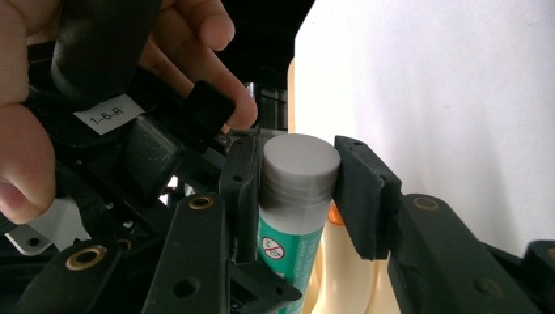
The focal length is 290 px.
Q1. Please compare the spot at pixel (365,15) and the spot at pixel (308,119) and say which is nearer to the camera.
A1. the spot at pixel (365,15)

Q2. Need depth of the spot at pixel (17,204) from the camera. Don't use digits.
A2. eight centimetres

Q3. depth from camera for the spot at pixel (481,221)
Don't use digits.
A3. nineteen centimetres

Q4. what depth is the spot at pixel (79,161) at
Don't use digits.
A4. ten centimetres

